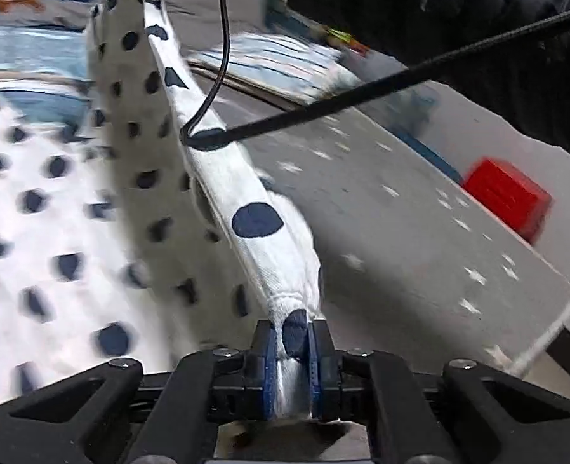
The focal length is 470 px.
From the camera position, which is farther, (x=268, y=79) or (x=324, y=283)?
(x=268, y=79)

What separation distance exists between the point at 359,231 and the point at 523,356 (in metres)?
0.185

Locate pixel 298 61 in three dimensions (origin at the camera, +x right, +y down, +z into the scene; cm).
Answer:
(1.9, -24.9, 66.4)

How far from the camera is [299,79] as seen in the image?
0.638 metres

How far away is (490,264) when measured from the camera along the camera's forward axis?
0.485m

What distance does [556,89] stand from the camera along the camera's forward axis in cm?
22.9

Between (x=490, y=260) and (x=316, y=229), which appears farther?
(x=490, y=260)

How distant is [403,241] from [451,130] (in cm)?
169.7

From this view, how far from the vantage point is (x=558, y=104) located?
0.765 feet

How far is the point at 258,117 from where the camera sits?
573 millimetres

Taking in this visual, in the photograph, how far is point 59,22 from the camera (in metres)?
1.578

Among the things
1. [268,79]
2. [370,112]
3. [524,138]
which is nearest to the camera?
[268,79]

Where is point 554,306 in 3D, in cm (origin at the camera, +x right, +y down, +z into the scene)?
(29.8, 8.5, 46.0)

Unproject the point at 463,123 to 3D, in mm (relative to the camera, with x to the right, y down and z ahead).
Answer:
(772, -467, 1918)

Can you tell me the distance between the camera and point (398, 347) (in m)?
0.303

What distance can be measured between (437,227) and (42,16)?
5.618 ft

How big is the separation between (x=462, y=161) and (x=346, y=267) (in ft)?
5.767

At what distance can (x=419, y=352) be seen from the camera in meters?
0.307

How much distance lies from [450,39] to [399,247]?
213 millimetres

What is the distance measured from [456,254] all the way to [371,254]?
12.5 cm

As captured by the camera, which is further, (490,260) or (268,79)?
(268,79)

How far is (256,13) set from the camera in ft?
7.403

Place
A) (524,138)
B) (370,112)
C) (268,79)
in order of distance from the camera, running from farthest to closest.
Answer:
1. (370,112)
2. (524,138)
3. (268,79)
